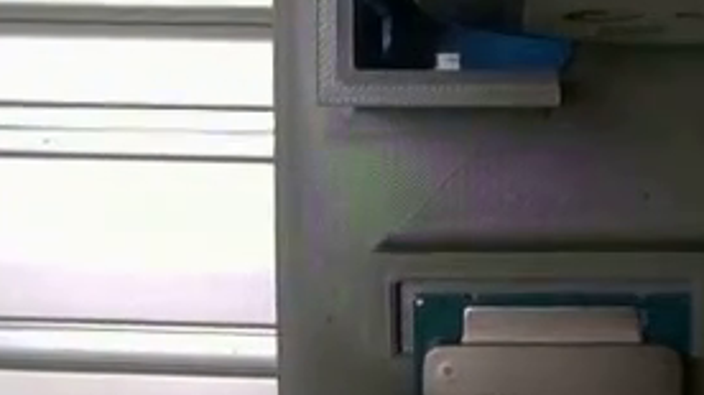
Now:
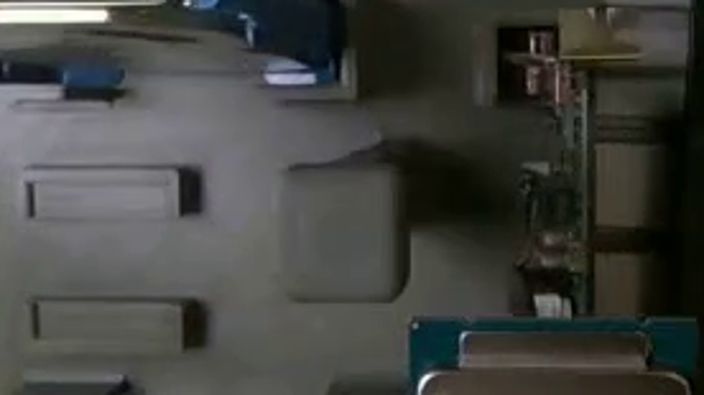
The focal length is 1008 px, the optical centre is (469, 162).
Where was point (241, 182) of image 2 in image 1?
out of view
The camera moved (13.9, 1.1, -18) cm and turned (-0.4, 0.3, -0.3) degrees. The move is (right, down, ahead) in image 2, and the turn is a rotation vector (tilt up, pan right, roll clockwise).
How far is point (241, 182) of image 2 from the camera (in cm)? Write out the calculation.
In image 1: out of view, so can't triangulate
Depth ~ 35.1 cm
